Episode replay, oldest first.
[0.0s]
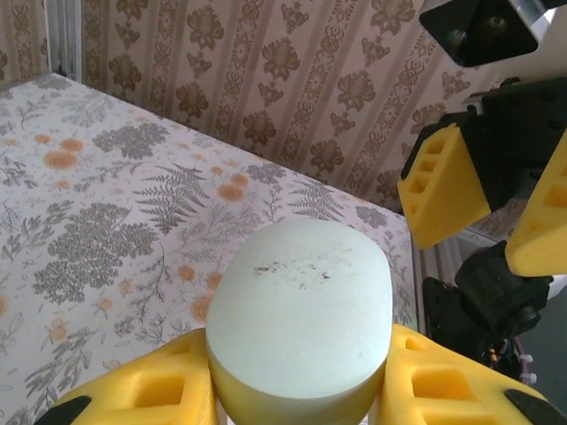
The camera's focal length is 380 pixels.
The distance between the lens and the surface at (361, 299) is eighty millimetres.
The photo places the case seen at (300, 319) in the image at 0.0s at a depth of seventy-four millimetres.
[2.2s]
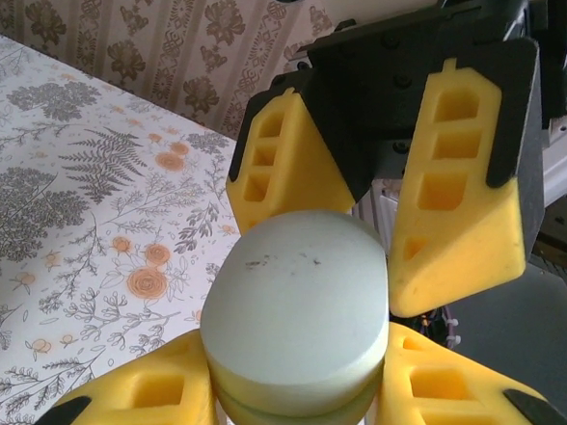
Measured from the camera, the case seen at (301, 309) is seventy-three millimetres away.
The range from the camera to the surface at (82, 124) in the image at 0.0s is five hundred ninety-five millimetres.
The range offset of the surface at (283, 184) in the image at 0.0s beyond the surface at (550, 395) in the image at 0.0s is one hundred seventy-one millimetres.
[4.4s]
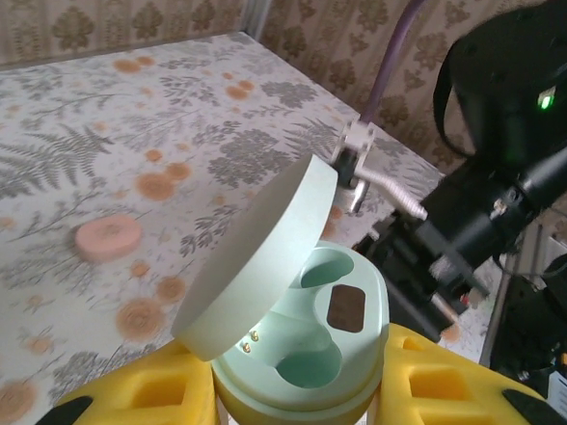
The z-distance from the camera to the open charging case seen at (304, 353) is eighty millimetres.
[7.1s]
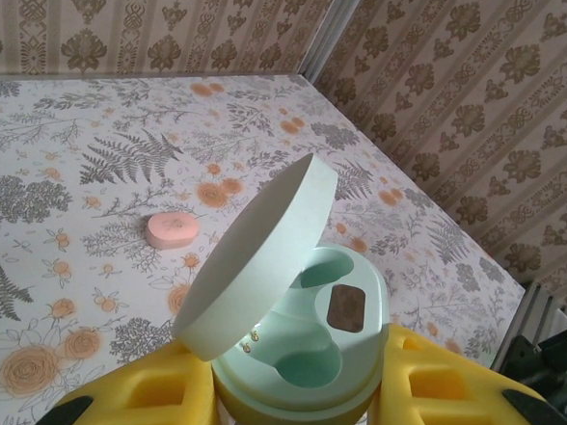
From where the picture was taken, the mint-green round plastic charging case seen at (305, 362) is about seventy-nine millimetres away.
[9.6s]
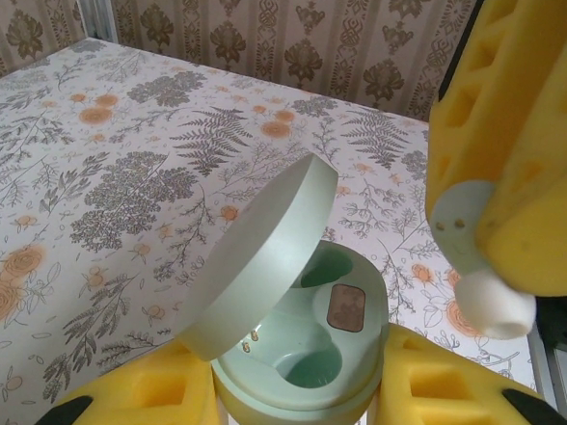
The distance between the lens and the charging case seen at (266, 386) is seventy millimetres.
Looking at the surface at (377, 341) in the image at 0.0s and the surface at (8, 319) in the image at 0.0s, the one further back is the surface at (8, 319) in the image at 0.0s.
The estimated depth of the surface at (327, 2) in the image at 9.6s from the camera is five hundred seventy-eight millimetres.
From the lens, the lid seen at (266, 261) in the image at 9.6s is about sixty millimetres away.
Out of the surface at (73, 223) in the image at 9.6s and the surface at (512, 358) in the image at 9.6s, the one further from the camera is the surface at (73, 223) in the image at 9.6s.
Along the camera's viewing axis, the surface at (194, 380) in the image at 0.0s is sixty-eight millimetres out.
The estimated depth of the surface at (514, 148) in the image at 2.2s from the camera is eighty-two millimetres.
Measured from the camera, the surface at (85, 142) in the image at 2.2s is five hundred three millimetres away.
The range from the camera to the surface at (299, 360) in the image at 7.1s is eighty millimetres.
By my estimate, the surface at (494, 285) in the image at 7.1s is six hundred ninety-eight millimetres from the camera.
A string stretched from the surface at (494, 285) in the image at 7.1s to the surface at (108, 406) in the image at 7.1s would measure seven hundred seventy-four millimetres.
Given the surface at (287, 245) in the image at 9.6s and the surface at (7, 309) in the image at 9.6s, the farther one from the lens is the surface at (7, 309) in the image at 9.6s.
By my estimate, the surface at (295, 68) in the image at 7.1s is nine hundred eighty-five millimetres from the camera.
